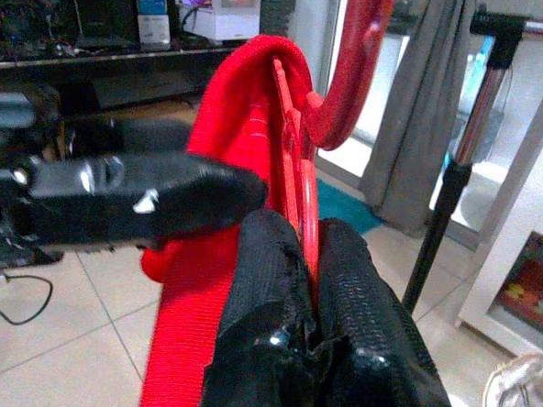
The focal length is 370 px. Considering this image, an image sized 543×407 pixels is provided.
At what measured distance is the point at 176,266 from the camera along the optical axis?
0.419ft

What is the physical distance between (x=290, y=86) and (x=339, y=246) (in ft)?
0.297

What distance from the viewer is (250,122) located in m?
0.158

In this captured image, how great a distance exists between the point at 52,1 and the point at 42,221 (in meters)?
1.256

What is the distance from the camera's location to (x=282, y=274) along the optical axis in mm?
66

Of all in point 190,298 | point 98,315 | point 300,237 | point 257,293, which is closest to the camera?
point 257,293

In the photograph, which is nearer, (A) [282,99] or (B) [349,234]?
(B) [349,234]

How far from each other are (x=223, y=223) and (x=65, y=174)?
48mm

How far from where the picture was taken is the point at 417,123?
1.229 metres

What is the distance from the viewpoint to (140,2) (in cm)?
116.8

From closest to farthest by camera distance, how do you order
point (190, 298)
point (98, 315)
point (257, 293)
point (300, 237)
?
point (257, 293) → point (300, 237) → point (190, 298) → point (98, 315)

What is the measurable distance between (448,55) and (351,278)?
4.043 ft

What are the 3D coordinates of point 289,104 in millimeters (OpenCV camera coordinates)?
(7, -37, 140)

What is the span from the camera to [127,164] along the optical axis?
109mm

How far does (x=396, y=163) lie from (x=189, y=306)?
1.323 meters

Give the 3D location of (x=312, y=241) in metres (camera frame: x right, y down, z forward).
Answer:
(0.009, 0.008, 0.080)

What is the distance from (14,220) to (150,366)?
5.8 centimetres

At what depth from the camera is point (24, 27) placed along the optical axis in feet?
3.532

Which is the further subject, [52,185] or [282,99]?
[282,99]

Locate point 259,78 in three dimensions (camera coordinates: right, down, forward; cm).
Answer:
(-0.5, -5.1, 15.2)

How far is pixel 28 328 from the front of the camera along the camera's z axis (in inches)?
39.95

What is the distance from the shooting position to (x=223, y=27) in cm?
122.3

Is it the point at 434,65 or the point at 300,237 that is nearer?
the point at 300,237
